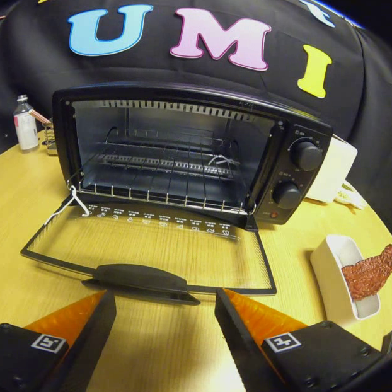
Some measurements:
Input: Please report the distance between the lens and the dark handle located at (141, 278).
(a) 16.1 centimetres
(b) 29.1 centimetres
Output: a
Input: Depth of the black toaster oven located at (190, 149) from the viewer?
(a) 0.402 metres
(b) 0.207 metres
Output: a
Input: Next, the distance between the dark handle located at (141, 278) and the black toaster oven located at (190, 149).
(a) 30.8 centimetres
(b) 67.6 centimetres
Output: a
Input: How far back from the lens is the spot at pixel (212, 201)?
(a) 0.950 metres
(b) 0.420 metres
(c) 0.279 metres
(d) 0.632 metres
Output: c
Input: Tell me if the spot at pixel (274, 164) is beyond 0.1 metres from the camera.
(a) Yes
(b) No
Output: a
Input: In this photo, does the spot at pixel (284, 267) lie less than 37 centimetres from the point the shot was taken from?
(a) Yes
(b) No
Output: a
